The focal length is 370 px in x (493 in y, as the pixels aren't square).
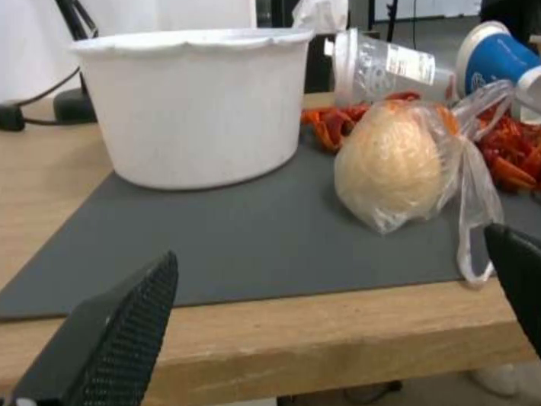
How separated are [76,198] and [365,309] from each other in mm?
263

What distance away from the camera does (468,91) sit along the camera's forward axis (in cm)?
49.6

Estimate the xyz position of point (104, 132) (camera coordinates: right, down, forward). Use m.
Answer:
(-0.143, -0.045, 0.334)

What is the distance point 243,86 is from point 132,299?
0.22 metres

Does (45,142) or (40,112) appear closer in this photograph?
(45,142)

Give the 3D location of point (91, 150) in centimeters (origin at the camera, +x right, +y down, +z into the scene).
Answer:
(-20.9, -4.6, 45.4)

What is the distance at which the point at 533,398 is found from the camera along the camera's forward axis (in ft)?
3.52

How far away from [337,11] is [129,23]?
0.40m

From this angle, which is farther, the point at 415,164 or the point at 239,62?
the point at 239,62

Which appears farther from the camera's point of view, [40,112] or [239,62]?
[40,112]

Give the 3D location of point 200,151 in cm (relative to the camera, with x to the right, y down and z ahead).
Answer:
(-5.6, -3.1, 30.5)

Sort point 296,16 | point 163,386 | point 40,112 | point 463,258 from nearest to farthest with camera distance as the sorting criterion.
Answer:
point 163,386
point 463,258
point 40,112
point 296,16

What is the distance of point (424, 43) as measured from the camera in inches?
99.46

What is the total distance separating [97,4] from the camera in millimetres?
729

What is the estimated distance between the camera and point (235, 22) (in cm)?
70.7

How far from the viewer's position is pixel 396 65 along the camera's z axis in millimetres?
440

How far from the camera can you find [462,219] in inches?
9.14

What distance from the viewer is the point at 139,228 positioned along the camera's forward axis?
0.27 metres

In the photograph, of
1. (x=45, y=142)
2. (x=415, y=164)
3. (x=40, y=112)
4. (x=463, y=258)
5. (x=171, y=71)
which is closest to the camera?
(x=463, y=258)

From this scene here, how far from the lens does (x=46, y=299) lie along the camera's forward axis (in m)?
0.21

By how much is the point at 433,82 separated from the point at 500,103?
0.14 m

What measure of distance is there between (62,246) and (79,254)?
0.067 ft
